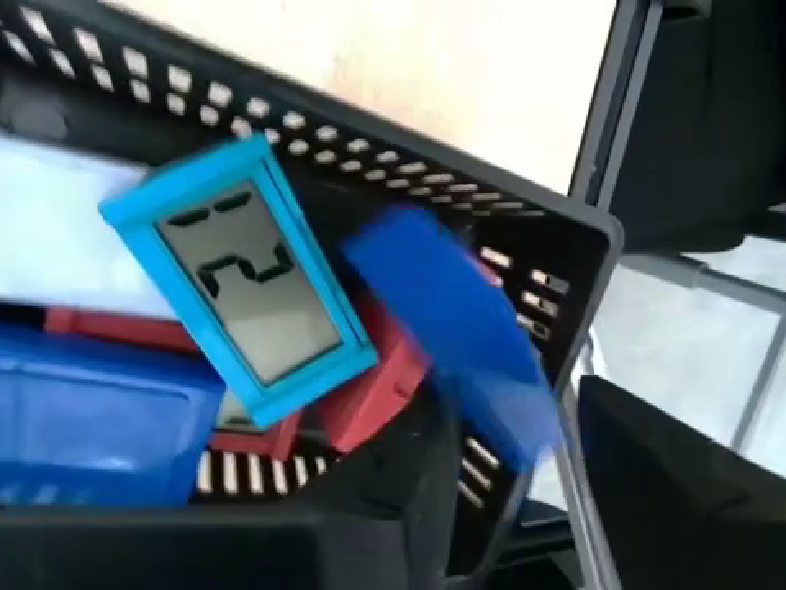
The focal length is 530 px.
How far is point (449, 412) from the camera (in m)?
0.088
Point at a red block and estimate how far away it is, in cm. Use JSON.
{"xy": [375, 385], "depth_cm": 13.1}
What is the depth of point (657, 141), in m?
0.405
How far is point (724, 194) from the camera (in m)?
0.459
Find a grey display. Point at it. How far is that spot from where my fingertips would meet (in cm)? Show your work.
Where the fingertips would meet: at (516, 393), depth ≈ 11.0 cm
Grey display: at (243, 281), depth ≈ 11.2 cm
Forward = object depth - fingertip depth = 11.2 - 11.0 = 0.2 cm
Right of the fingertips ≈ -5.8 cm
Down from the fingertips ≈ -2.3 cm
Distance = √(forward² + right² + down²) = √(0.2² + (-5.8)² + (-2.3)²) = 6.2 cm
